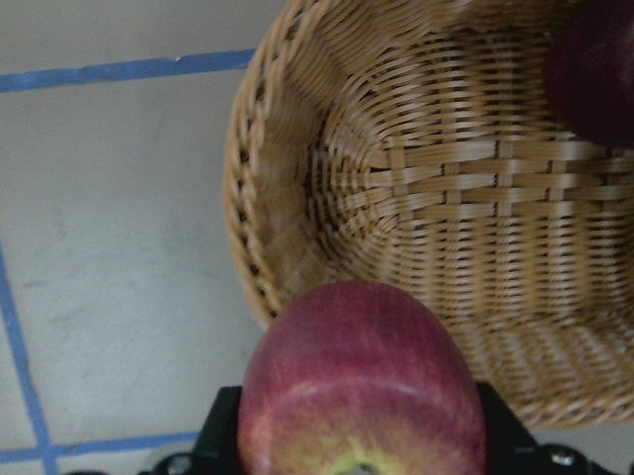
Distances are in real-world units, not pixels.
I'm wondering how far pixel (225, 453) is from pixel (304, 352). Tell me briefly.
Estimated: 1.4 inches.
ok so pixel (304, 352) and pixel (422, 259), which one is further away from the camera in this shot
Tell me briefly.
Probably pixel (422, 259).
Which of pixel (193, 452) and pixel (115, 431) is at the greater distance from the camera? Answer in a sentence.
The more distant is pixel (115, 431).
Is it the case that pixel (336, 343) is closer to the camera than pixel (68, 211)? (Y/N)
Y.
Determine whether pixel (225, 453) is positioned at a distance of less than 2 inches from the camera. (Y/N)
N.
